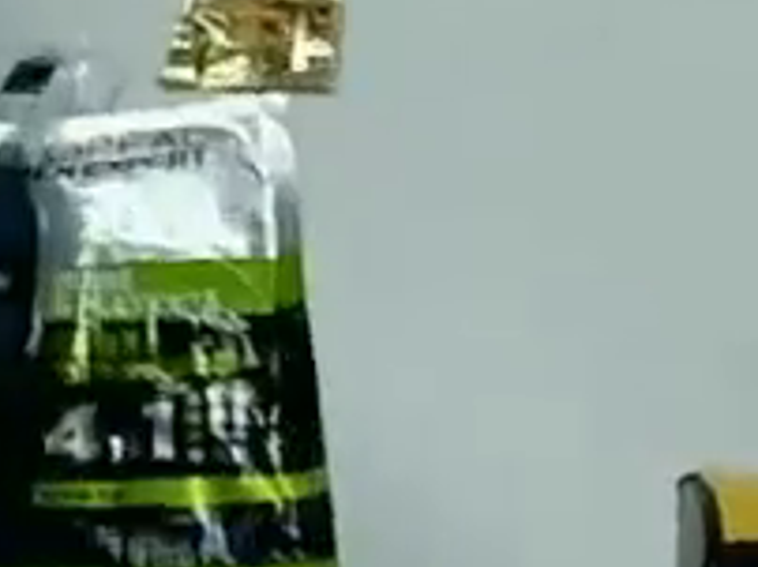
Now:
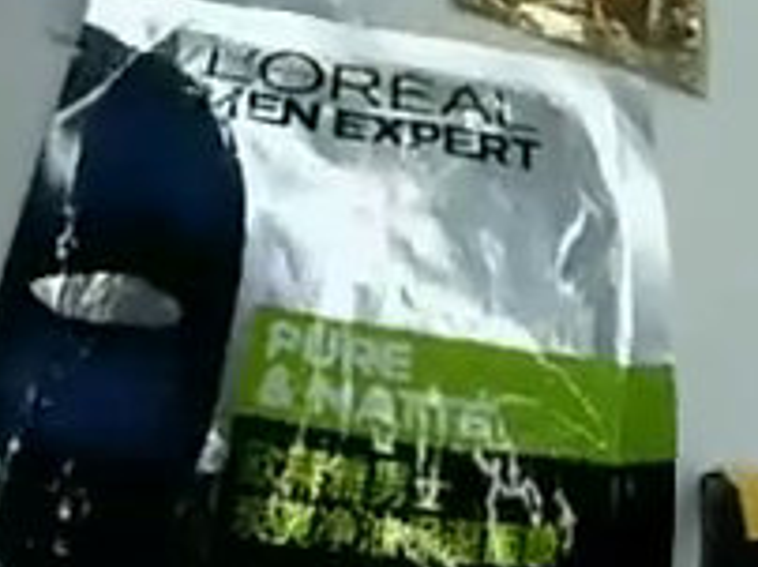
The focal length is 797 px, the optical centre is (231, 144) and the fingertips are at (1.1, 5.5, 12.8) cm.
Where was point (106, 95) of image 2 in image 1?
out of view
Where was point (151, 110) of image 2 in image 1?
out of view
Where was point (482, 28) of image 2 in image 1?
[179, 95]
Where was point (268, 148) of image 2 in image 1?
[48, 191]
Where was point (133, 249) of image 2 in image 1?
out of view
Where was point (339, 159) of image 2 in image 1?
[89, 187]
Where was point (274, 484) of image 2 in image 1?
[67, 354]
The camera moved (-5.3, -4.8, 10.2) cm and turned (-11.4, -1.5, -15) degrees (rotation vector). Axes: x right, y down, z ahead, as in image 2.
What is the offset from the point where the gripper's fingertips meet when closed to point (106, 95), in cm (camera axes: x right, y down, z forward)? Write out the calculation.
Match in image 1: out of view, so can't triangulate
Depth ≈ 14.9 cm
Right of the camera = (x - centre x) * depth / focal length = (106 - 231) * 14.9 / 797 = -2.3 cm
Down from the camera = (y - centre y) * depth / focal length = (95 - 144) * 14.9 / 797 = -0.9 cm
From the fingertips = (right, down, depth) - fingertips = (-2.3, -0.9, 14.9) - (1.1, 5.5, 12.8) = (-3.4, -6.4, 2.1) cm
Between the fingers? no
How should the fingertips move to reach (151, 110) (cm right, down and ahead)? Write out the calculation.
Match in image 1: out of view, so can't triangulate
Depth ≈ 14.8 cm
Right of the camera = (x - centre x) * depth / focal length = (151 - 231) * 14.8 / 797 = -1.5 cm
Down from the camera = (y - centre y) * depth / focal length = (110 - 144) * 14.8 / 797 = -0.6 cm
From the fingertips = (right, down, depth) - fingertips = (-1.5, -0.6, 14.8) - (1.1, 5.5, 12.8) = (-2.6, -6.1, 2.0) cm
Between the fingers? no
